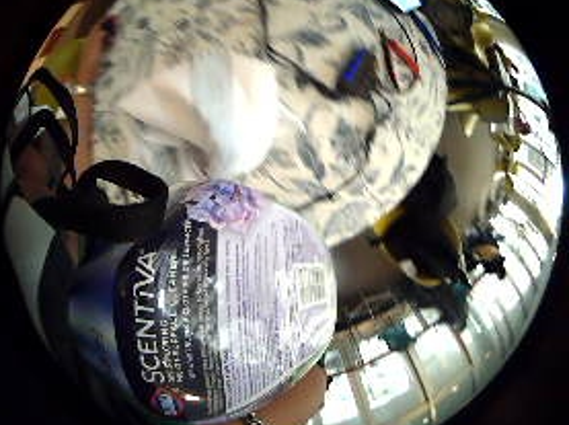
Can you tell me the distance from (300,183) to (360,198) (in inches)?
5.25

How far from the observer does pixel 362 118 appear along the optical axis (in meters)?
0.21

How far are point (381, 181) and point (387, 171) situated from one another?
0.98 inches

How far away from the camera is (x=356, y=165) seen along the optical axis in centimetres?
25.9

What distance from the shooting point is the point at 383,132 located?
23.0 centimetres

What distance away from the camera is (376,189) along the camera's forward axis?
0.29m

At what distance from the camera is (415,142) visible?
24.6 cm

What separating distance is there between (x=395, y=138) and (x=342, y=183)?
144 mm

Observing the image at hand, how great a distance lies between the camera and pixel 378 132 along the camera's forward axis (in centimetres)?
22.9

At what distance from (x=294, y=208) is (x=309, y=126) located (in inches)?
5.73

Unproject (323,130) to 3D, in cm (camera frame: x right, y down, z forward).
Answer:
(6.2, -12.8, 21.8)

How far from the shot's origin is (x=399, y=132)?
233 millimetres

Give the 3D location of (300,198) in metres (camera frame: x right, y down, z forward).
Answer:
(0.030, -0.025, 0.278)

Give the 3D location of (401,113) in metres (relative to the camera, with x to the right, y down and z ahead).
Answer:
(0.227, -0.180, 0.212)

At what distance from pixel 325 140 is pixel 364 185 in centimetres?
12.6

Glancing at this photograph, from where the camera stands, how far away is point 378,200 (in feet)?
1.01

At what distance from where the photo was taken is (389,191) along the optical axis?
0.30 m
